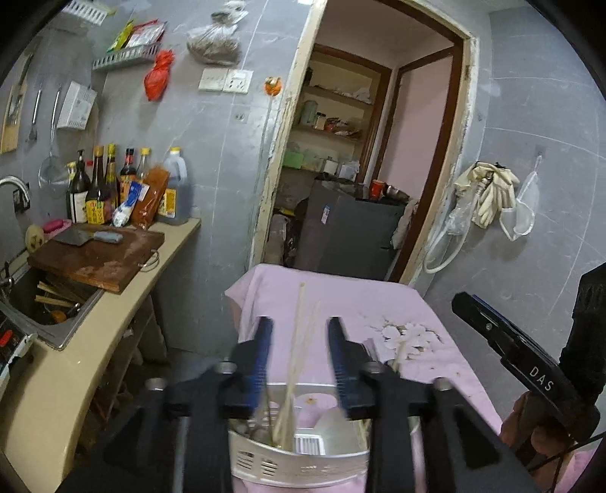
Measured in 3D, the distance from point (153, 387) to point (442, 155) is 1.141m.
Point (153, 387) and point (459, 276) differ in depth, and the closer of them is point (153, 387).
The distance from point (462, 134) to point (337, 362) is 1.090m.
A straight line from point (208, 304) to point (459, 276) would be 1.096m long.
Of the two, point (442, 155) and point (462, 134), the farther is point (442, 155).
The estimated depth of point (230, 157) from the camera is 0.693m.
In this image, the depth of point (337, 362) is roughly 0.089m.
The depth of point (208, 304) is 0.952m.
